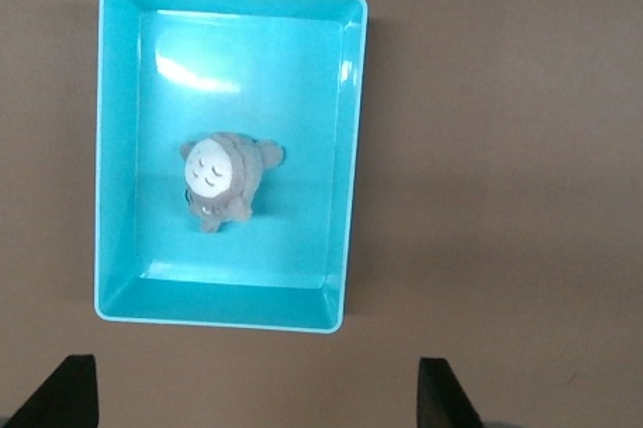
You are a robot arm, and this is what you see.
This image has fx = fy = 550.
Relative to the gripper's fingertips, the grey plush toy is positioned 54 millimetres left, 49 millimetres up and 374 millimetres forward.
